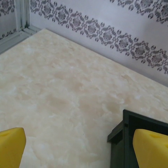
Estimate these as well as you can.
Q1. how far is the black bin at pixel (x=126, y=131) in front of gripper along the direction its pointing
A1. 10.7 centimetres

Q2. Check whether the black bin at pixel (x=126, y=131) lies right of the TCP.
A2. Yep

